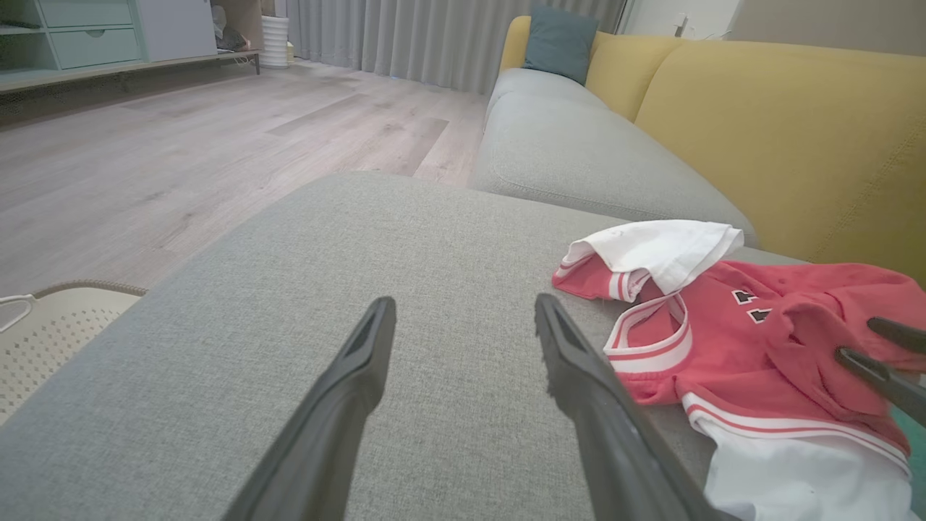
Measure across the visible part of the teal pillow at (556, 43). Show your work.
Real size ≈ 42.7 cm
Endpoints: (529, 36), (590, 52)
Size in the image = √((590 − 529)² + (52 − 36)²) = 63 px
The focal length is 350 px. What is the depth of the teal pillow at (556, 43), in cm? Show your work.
Distance = focal length × real size / size in the image = 350 × 42.7 / 63 = 237.2 cm
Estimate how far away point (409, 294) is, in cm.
27.5
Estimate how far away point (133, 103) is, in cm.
162.1
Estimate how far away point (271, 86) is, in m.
2.306
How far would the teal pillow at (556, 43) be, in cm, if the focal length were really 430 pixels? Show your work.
Distance = focal length × real size / size in the image = 430 × 42.7 / 63 = 291.4 cm
